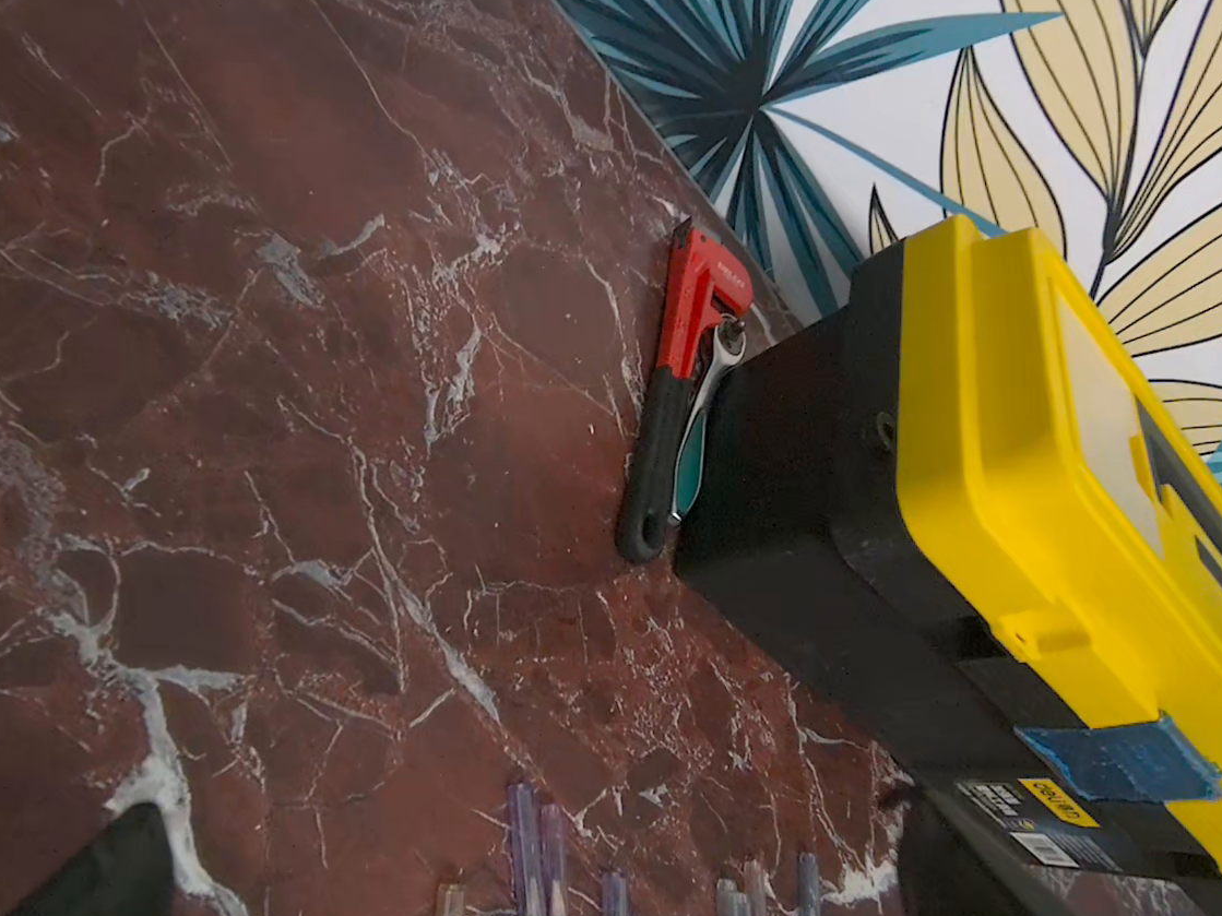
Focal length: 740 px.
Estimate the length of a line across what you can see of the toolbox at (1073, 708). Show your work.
Real size ≈ 35.8 cm
Edge pixels: (809, 328), (1217, 915)
Size in pixels = √((1217 − 809)² + (915 − 328)²) = 715 px
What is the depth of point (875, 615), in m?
0.329
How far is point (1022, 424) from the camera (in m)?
0.263
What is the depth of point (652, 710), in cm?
33.9
